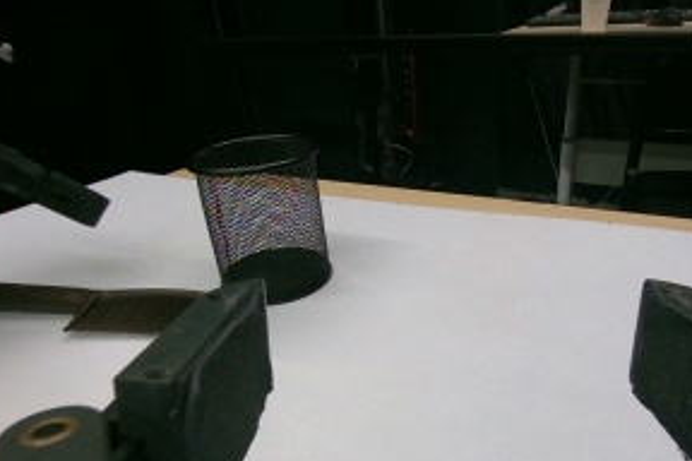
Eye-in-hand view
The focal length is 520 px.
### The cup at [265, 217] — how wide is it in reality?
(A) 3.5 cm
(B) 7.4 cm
(B) 7.4 cm

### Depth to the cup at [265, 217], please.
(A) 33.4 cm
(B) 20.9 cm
(A) 33.4 cm

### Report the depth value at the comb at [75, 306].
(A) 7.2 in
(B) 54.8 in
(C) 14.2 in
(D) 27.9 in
(C) 14.2 in

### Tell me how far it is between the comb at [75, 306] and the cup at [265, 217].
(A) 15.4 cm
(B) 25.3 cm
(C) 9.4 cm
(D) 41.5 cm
(A) 15.4 cm

